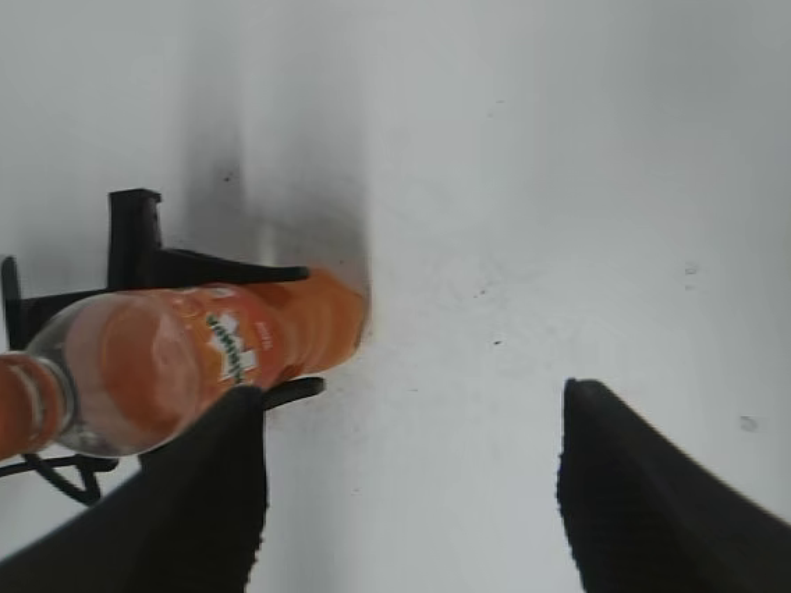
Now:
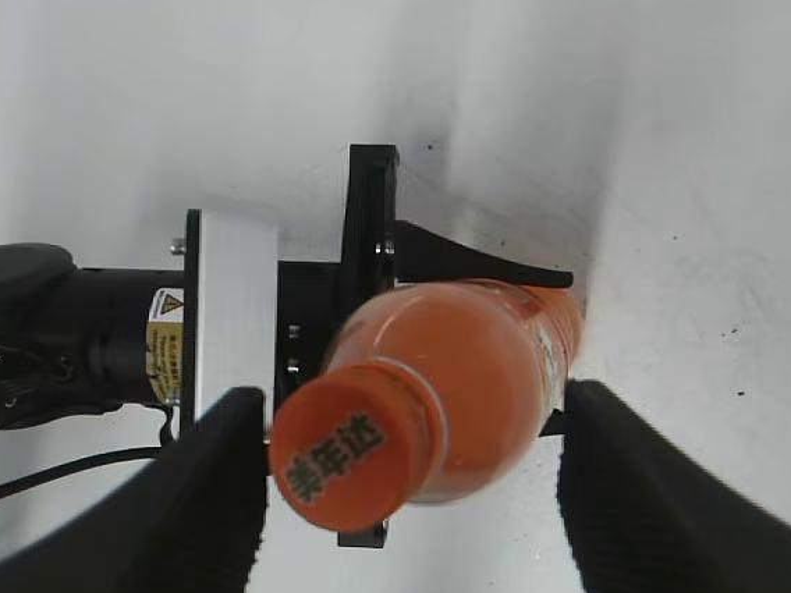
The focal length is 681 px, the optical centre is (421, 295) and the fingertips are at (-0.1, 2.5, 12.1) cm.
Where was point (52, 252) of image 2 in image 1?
out of view
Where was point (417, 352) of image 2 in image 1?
[56, 344]
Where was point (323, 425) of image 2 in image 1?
out of view
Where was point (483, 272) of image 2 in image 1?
[213, 276]
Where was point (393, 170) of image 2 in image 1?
[150, 207]
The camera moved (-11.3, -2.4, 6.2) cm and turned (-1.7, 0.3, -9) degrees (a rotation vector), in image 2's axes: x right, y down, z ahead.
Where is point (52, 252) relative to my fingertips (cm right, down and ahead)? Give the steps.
Match in image 1: out of view, so can't triangulate
Depth ≈ 28.4 cm
Right of the camera ≈ -15.2 cm
Down from the camera ≈ -1.8 cm
Offset = (right, down, depth) - fingertips = (-15.2, -1.8, 28.4) - (-0.1, 2.5, 12.1) = (-15.1, -4.3, 16.3) cm
Is that point where the fingertips would close? no
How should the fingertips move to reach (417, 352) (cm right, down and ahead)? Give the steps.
Match in image 1: (56, 344)
Lens distortion: small
Without the rotation = (56, 344) rotated by (1.7, -0.3, 9) degrees = (50, 266)
Parallax in x = 50 - 417 = -367 px
Pixels from centre = 50 - 421 = -371 px
Depth = (focal length × move right - pixels from centre × move ahead) / parallax = (681 × (-11.3) - (-371) × 6.2) / (-367) = (-7695.3 - (-2300.2)) / (-367) = -5395.1 / (-367) = 14.7 cm
Right of the camera = (x - centre x) × depth / focal length = (417 - 421) × 14.7 / 681 = -0.1 cm
Down from the camera = (y - centre y) × depth / focal length = (352 - 295) × 14.7 / 681 = 1.2 cm
Offset = (right, down, depth) - fingertips = (-0.1, 1.2, 14.7) - (-0.1, 2.5, 12.1) = (0.0, -1.3, 2.6) cm
Is that point where the fingertips would close? no
